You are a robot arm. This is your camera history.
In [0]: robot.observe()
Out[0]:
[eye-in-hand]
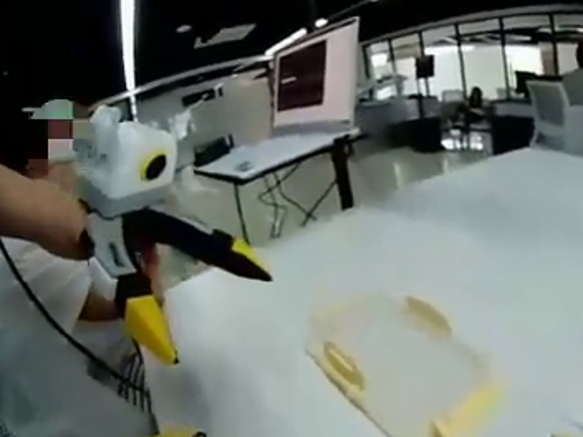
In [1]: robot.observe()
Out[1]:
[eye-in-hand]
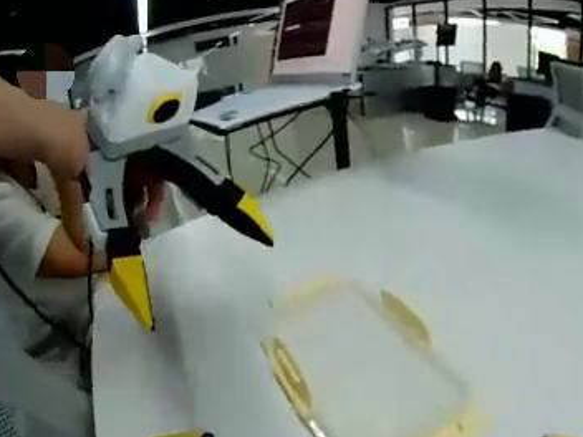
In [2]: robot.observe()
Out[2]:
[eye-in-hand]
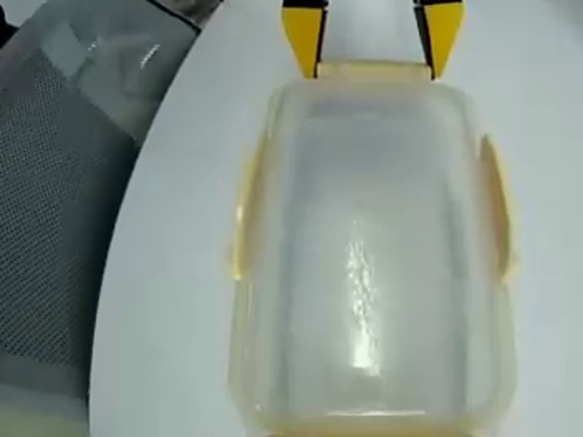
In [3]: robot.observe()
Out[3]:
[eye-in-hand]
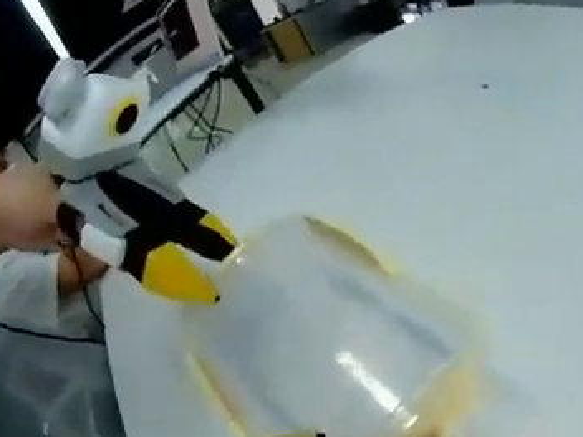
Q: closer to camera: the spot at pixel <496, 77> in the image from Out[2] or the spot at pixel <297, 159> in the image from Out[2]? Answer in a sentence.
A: Checking the spot at pixel <496, 77> in the image from Out[2] against the spot at pixel <297, 159> in the image from Out[2], the one with less depth is the spot at pixel <297, 159> in the image from Out[2].
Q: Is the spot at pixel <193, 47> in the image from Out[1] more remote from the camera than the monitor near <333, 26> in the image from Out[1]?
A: yep
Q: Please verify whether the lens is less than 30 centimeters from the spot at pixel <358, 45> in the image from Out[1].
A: nope
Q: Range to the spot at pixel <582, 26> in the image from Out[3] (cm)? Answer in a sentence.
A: The distance from the camera to the spot at pixel <582, 26> in the image from Out[3] is 45 centimeters.
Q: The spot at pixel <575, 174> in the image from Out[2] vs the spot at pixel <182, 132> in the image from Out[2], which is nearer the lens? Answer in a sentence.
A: Comparing the spot at pixel <575, 174> in the image from Out[2] with the spot at pixel <182, 132> in the image from Out[2], the nearer to the camera is the spot at pixel <575, 174> in the image from Out[2].
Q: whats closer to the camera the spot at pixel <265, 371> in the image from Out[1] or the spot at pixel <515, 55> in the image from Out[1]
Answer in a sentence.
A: Of the spot at pixel <265, 371> in the image from Out[1] and the spot at pixel <515, 55> in the image from Out[1], the lower depth value goes to the spot at pixel <265, 371> in the image from Out[1].
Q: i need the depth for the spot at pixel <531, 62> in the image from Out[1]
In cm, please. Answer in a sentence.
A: From the lens, the spot at pixel <531, 62> in the image from Out[1] is about 369 centimeters away.
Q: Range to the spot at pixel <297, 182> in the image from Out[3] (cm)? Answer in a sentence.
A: The distance from the camera to the spot at pixel <297, 182> in the image from Out[3] is 43 centimeters.
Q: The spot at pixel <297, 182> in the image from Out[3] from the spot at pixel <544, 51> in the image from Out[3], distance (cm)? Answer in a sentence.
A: The straight-line distance between the spot at pixel <297, 182> in the image from Out[3] and the spot at pixel <544, 51> in the image from Out[3] is 45 centimeters.
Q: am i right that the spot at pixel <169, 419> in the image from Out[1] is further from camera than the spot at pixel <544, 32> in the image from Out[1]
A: nope
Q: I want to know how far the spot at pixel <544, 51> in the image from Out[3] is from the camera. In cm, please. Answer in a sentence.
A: Seen from the camera, the spot at pixel <544, 51> in the image from Out[3] lies at a depth of 41 centimeters.
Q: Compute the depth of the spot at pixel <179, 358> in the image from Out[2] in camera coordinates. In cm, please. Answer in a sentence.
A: The spot at pixel <179, 358> in the image from Out[2] has a depth from the camera of 21 centimeters.
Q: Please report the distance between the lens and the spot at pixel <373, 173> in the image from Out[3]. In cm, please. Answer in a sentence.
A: The z-distance from the camera to the spot at pixel <373, 173> in the image from Out[3] is 36 centimeters.
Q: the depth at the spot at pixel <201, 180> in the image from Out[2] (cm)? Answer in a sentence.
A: Measured from the camera, the spot at pixel <201, 180> in the image from Out[2] is 27 centimeters away.
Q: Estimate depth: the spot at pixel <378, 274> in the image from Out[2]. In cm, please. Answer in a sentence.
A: From where the picture was taken, the spot at pixel <378, 274> in the image from Out[2] is about 18 centimeters away.
